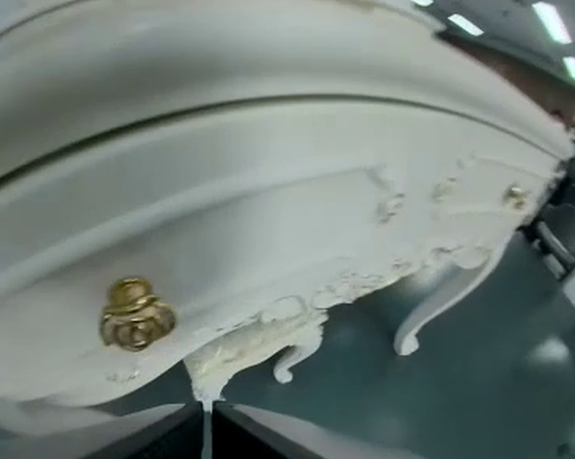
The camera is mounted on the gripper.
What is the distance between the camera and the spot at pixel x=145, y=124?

Looks like 64 mm.

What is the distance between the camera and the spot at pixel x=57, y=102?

Looks like 39 mm.

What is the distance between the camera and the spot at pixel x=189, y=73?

Looks like 58 mm.

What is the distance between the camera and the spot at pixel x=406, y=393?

Looks like 581 mm.

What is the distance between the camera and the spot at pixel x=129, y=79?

Looks like 49 mm.

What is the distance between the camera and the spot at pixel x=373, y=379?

Looks like 586 mm.

